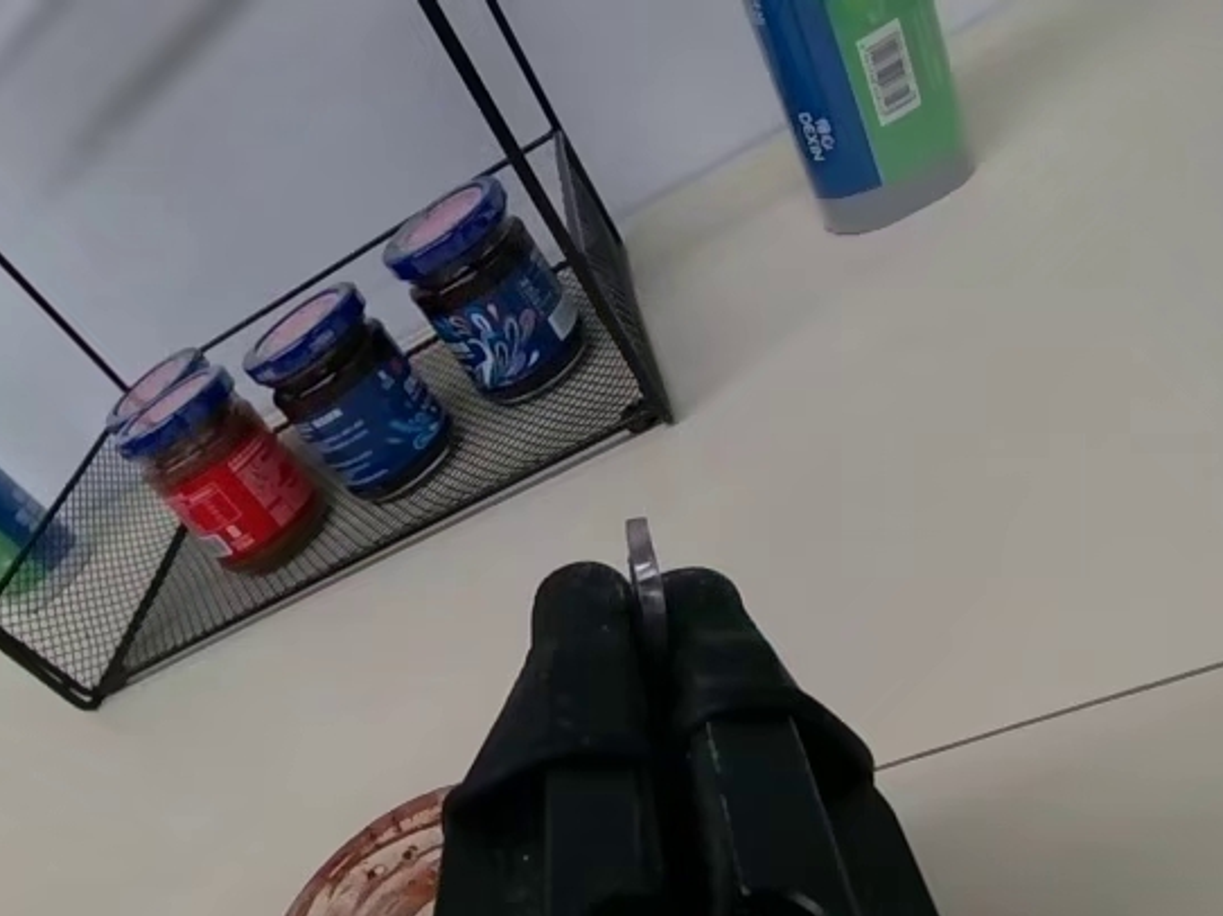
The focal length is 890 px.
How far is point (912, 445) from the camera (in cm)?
24.7
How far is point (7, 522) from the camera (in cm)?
52.4
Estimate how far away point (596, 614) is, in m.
0.08
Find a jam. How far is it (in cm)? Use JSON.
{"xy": [490, 294], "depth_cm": 35.5}
